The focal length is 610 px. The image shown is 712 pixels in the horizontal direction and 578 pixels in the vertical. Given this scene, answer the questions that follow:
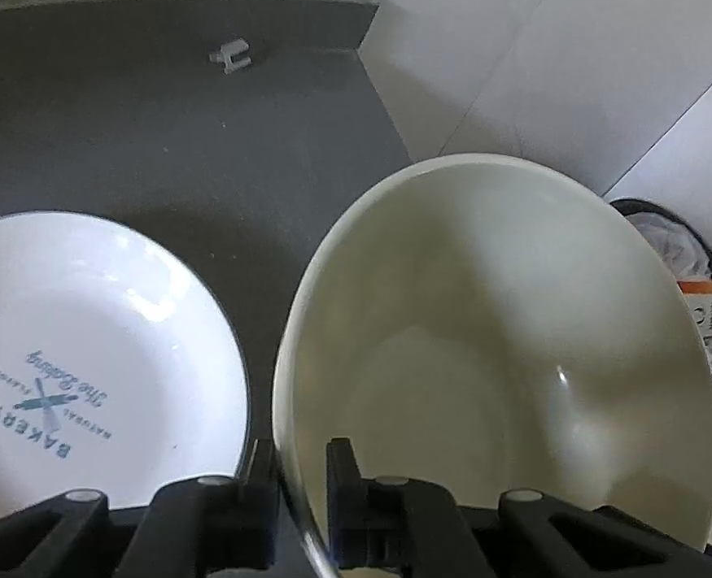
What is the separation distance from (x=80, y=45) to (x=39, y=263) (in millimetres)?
172

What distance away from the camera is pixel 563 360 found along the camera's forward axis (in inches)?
8.29

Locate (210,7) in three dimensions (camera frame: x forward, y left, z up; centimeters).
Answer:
(36.0, 9.3, 18.7)

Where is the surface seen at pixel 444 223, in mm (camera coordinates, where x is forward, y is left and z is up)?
(190, -28, 21)

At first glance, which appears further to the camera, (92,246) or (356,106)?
(356,106)

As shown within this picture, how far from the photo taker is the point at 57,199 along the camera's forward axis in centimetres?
30.1

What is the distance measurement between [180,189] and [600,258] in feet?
0.77

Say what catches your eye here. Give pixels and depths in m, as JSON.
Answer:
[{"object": "pale cream ceramic bowl", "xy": [499, 359], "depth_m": 0.216}]

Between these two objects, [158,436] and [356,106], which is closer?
[158,436]

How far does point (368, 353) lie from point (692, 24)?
634 millimetres

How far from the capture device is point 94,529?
8.1 centimetres

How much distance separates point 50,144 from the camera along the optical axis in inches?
12.42

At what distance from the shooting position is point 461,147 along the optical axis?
2.191 feet

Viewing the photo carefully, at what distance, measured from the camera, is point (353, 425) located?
0.610ft

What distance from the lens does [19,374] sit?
0.800 ft

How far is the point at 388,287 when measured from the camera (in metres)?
0.19

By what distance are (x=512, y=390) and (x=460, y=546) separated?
14.3cm
